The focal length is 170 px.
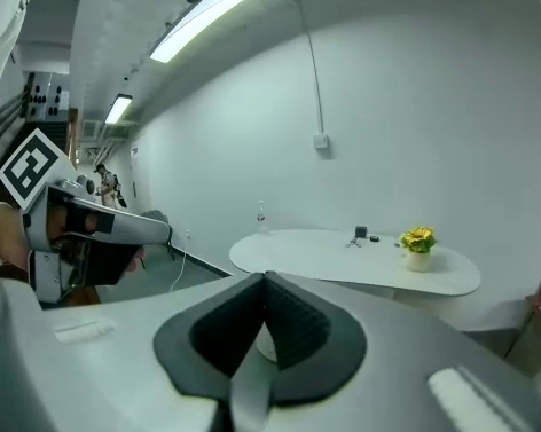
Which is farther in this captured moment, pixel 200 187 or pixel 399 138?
pixel 200 187

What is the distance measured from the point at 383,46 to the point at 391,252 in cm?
114.3

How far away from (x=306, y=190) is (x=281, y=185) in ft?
0.636

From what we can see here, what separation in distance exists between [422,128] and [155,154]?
3092mm

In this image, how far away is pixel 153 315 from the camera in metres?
0.054

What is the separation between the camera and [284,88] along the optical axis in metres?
1.022

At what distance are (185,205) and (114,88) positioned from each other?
2084mm

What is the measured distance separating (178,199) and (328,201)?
73.52 inches

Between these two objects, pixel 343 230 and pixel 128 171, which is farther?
pixel 128 171

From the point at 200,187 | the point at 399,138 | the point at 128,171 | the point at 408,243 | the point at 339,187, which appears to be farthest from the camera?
the point at 128,171

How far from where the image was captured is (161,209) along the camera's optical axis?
2462mm

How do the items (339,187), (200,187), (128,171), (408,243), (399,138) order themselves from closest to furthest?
(408,243) → (399,138) → (339,187) → (200,187) → (128,171)

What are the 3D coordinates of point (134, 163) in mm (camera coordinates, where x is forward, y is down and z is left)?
(2915, -994, 2813)

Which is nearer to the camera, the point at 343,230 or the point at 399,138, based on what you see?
the point at 399,138

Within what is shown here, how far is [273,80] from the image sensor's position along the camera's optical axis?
3.432 ft

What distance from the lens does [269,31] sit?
3.044ft

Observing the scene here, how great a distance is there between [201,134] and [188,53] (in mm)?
1013

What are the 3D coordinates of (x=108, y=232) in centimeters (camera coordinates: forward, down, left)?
(13.1, 2.2, 15.3)

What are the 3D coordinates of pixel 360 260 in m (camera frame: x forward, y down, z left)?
(0.714, 0.201, -0.385)

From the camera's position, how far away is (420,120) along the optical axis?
0.670m

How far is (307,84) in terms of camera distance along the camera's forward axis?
93.2cm

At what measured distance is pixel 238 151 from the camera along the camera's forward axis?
4.492 feet

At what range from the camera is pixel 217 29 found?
3.370 ft
